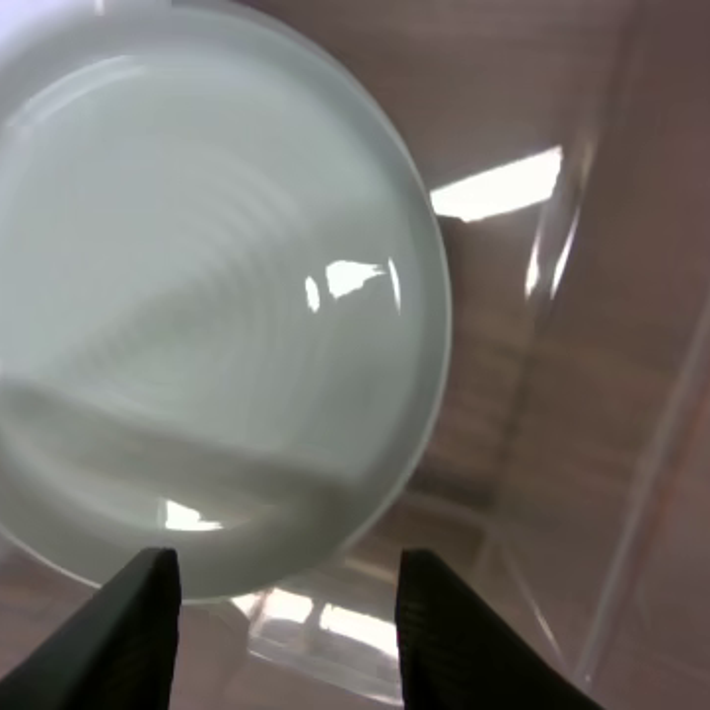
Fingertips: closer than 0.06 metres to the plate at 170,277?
no
